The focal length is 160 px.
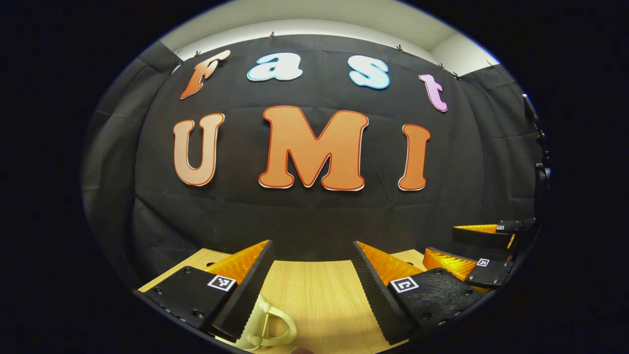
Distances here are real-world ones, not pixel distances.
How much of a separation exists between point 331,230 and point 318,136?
377 mm

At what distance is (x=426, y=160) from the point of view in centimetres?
52.4

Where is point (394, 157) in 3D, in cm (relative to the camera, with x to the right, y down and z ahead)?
(28.6, -9.1, 50.4)

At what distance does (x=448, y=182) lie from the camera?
1.802 feet

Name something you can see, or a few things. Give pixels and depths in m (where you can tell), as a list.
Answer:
- looped handle (268, 321)
- wooden table (315, 290): 0.472 m

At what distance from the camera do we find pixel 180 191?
1.654 feet

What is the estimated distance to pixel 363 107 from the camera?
0.476 m

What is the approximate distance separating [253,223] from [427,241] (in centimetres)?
85.0

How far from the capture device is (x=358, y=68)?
456 mm

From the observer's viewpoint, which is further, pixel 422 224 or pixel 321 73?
pixel 422 224

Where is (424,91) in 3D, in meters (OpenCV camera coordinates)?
(0.497, -0.452, 0.462)

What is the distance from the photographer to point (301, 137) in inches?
18.98

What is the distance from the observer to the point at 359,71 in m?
0.457

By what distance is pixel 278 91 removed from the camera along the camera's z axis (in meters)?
0.469

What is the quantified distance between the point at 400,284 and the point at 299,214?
493 millimetres

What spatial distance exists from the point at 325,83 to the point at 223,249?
853mm
